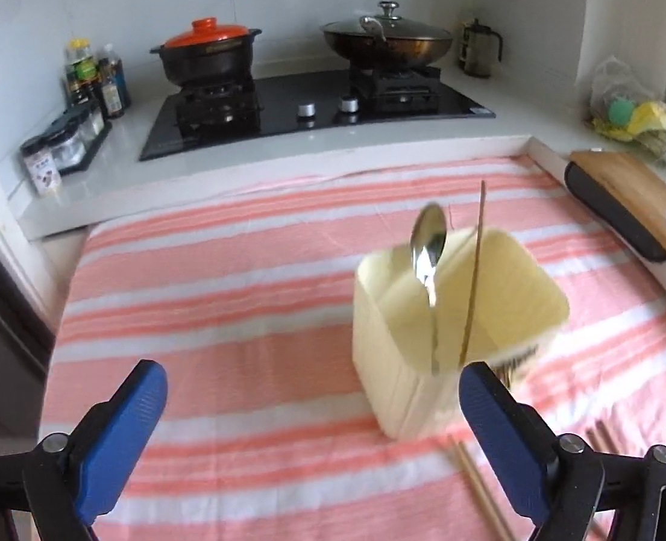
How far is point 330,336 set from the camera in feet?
1.310

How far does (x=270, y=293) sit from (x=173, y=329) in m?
0.125

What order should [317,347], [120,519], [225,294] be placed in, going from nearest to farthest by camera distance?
1. [120,519]
2. [317,347]
3. [225,294]

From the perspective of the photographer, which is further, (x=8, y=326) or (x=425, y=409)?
(x=8, y=326)

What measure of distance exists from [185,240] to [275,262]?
15.1 cm

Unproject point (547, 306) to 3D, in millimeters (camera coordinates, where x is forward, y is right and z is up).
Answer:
(288, 189, -33)

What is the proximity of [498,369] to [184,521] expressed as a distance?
0.288 m

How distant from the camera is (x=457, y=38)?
1042mm

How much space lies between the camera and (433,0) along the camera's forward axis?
94.1 centimetres

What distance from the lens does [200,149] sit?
0.626m

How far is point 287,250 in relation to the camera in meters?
0.500

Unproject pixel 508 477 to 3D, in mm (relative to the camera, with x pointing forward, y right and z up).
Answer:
(76, 45, -52)

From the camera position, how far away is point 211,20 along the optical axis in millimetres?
644

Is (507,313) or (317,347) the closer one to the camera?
(507,313)

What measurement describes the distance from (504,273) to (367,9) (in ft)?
3.259

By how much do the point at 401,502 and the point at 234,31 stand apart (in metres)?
0.846

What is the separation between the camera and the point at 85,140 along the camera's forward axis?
0.631m

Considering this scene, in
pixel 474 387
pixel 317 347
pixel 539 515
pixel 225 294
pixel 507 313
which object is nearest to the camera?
pixel 539 515

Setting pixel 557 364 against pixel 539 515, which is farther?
pixel 557 364

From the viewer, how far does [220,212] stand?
566 millimetres

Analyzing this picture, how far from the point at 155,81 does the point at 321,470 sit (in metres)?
1.081

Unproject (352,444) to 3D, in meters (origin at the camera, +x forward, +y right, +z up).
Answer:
(0.313, 0.020, -0.158)

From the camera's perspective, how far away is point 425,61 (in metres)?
0.726
